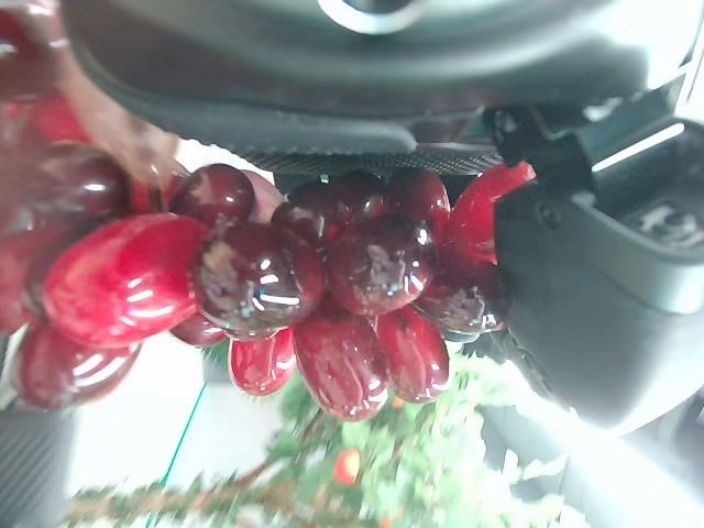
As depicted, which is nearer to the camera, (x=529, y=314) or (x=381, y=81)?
(x=381, y=81)

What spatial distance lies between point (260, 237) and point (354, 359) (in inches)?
1.56

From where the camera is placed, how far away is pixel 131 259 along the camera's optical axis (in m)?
0.078

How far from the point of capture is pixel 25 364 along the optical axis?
0.079 meters

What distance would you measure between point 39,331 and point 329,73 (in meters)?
0.092

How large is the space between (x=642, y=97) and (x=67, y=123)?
12.9cm

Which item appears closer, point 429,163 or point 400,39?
point 400,39

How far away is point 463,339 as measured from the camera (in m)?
0.091

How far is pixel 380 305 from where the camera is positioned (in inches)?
3.10

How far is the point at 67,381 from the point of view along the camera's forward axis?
0.264 feet

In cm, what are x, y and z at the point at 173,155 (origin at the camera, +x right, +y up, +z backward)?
(-5.1, 3.1, -8.7)

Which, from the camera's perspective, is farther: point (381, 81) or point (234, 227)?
point (234, 227)

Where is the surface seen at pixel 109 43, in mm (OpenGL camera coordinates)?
(-36, 32, -45)

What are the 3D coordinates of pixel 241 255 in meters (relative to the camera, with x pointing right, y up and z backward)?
(-0.030, 0.005, -0.078)

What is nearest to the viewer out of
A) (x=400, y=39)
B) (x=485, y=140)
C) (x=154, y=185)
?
(x=400, y=39)

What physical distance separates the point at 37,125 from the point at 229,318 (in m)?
0.077

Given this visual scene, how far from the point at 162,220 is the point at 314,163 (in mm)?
45

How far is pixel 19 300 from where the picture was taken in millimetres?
80

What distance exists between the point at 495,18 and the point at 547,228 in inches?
1.42

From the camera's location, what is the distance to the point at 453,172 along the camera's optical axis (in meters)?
0.102

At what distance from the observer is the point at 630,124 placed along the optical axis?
52mm

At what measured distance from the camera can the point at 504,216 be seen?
0.234 ft

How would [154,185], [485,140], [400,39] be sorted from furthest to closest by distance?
1. [154,185]
2. [485,140]
3. [400,39]
